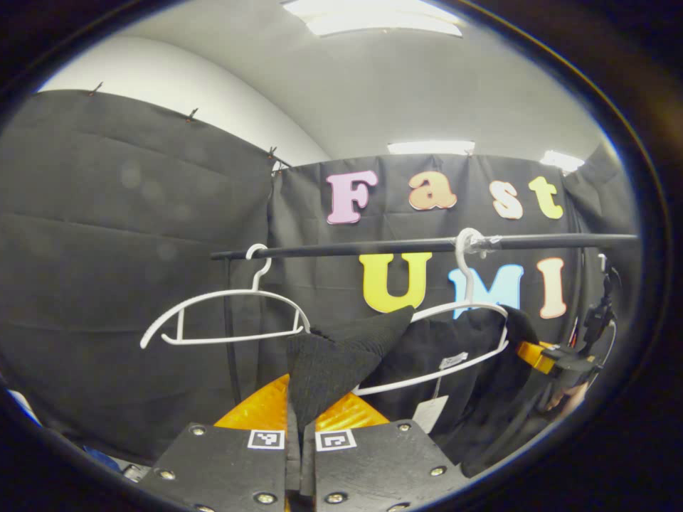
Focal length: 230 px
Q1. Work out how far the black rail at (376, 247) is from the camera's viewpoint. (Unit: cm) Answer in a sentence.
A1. It's 31.0 cm away.

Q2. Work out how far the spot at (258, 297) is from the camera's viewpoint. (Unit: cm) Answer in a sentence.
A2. It's 108.5 cm away.

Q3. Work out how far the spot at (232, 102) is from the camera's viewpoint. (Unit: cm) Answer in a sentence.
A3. It's 134.4 cm away.

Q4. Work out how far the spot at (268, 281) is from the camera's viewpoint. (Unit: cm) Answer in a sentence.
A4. It's 114.4 cm away.

